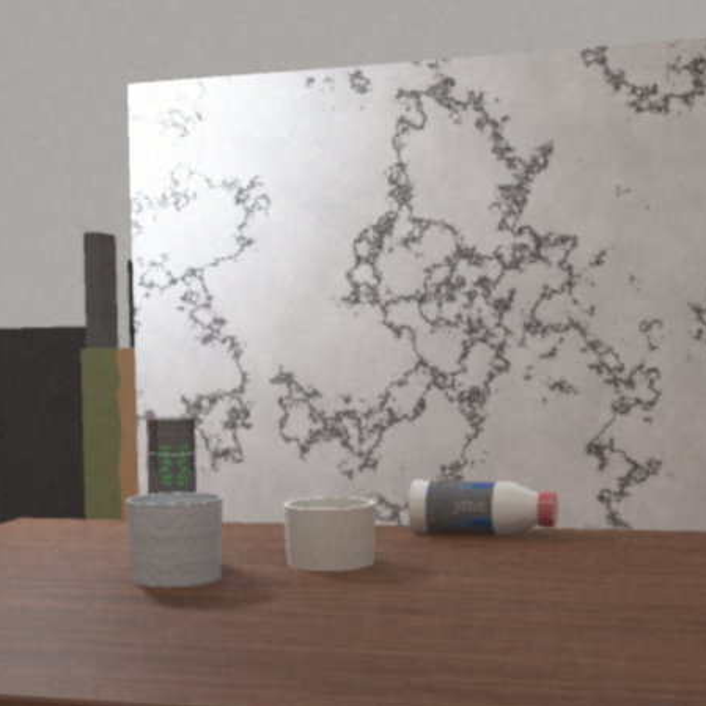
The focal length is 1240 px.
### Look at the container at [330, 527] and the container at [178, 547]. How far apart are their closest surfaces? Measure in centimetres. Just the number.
5.3

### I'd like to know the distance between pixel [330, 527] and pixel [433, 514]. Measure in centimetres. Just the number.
17.3

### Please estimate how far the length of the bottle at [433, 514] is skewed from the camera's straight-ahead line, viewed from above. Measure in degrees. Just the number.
73

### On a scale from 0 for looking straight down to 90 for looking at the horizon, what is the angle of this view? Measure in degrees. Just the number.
89

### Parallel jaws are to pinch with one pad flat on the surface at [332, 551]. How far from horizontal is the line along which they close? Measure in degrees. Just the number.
3

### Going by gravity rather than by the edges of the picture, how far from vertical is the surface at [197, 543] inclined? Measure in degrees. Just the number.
3

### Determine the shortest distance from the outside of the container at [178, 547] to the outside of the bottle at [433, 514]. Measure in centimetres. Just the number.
21.3

